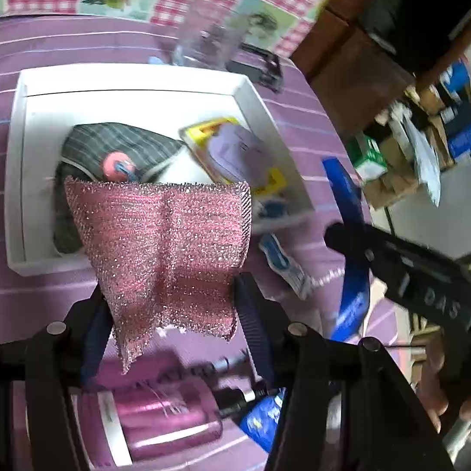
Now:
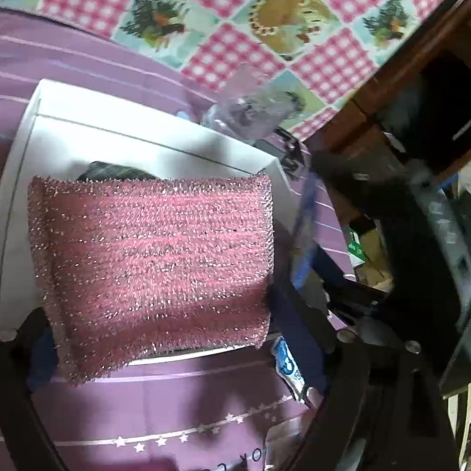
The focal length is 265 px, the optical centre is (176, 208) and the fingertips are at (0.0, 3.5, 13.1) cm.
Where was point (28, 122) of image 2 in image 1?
[20, 105]
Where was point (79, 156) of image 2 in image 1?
[68, 117]
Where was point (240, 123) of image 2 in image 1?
[207, 54]
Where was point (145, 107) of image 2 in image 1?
[118, 64]
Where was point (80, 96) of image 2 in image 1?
[57, 72]
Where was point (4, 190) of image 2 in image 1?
[12, 159]
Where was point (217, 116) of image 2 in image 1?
[184, 53]
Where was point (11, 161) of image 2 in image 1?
[12, 137]
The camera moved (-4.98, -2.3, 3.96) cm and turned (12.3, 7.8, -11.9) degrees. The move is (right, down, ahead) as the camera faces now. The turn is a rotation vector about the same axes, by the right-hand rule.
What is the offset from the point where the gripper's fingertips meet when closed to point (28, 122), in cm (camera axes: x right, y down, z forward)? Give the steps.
Match in image 1: (20, 105)
Lens distortion: too large to triangulate
Depth ≈ 16.6 cm
Right of the camera ≈ -10.9 cm
Down from the camera ≈ -6.3 cm
From the fingertips = (right, down, depth) - fingertips = (-10.9, -6.3, 16.6) - (0.0, 3.5, 13.1) = (-10.9, -9.8, 3.5) cm
Would the fingertips close on that exact spot? no
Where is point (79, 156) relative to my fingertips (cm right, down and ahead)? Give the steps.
Match in image 1: (68, 117)
Lens distortion: too large to triangulate
Depth ≈ 20.7 cm
Right of the camera ≈ -8.0 cm
Down from the camera ≈ -4.3 cm
From the fingertips = (right, down, depth) - fingertips = (-8.0, -4.3, 20.7) - (0.0, 3.5, 13.1) = (-8.0, -7.8, 7.6) cm
Would the fingertips close on that exact spot? no
